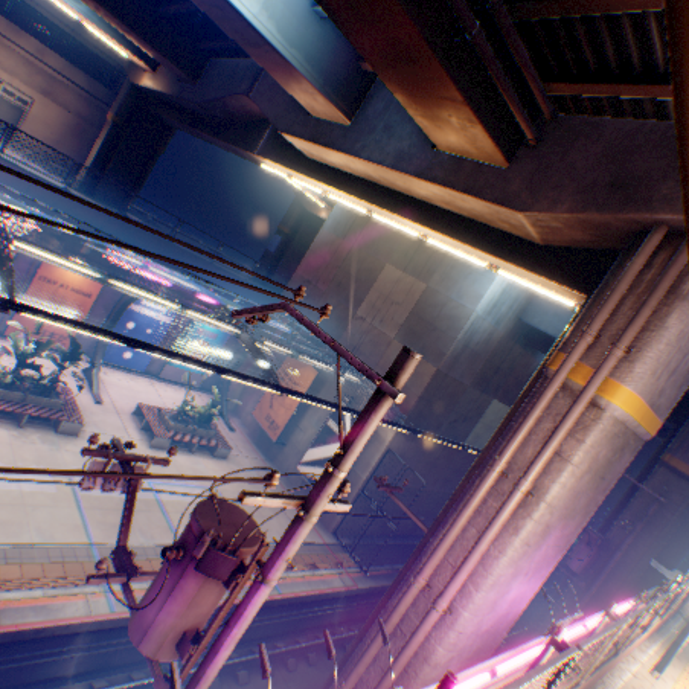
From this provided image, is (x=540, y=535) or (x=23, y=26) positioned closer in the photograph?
(x=540, y=535)

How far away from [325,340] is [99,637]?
11879mm

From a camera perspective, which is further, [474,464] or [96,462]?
[474,464]

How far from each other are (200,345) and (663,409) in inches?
922

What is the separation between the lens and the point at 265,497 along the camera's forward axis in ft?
15.2

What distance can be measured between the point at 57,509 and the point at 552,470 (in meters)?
13.8

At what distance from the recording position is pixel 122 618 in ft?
41.3

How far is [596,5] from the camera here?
22.0ft

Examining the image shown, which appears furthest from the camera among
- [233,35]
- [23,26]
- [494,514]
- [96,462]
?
[23,26]

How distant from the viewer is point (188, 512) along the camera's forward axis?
58.7 feet

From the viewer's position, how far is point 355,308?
25590mm

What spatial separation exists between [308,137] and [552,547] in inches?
490

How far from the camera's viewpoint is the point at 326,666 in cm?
1655

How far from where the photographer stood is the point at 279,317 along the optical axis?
2503 cm

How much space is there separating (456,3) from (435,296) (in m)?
16.0

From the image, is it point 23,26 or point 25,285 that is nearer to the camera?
point 25,285

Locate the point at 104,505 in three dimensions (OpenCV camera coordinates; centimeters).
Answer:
(-767, 517, 1583)

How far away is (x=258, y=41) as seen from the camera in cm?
1174

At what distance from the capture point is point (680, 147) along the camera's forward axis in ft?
2.09

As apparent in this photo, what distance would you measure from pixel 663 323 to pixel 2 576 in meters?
15.0

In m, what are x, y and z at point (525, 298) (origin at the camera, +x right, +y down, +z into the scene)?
(8.65, -2.20, 23.03)

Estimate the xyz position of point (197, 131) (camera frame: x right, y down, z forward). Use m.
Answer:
(-7.00, -10.18, 23.69)

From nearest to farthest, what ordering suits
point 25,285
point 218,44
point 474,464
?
point 474,464 → point 218,44 → point 25,285
